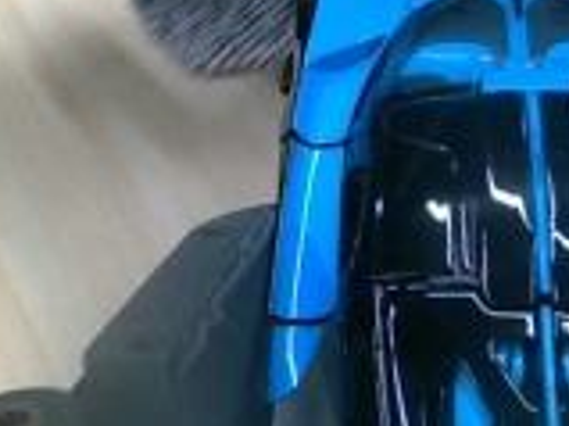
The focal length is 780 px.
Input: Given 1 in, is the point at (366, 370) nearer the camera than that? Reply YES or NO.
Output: NO
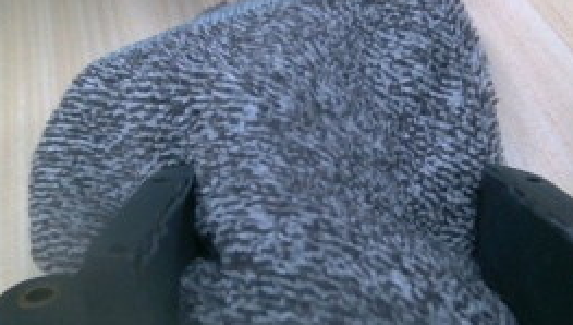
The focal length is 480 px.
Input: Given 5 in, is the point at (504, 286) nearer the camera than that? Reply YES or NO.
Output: YES
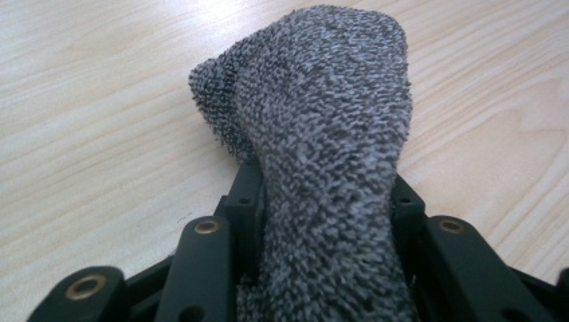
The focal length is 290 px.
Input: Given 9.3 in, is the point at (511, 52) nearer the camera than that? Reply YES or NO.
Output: YES
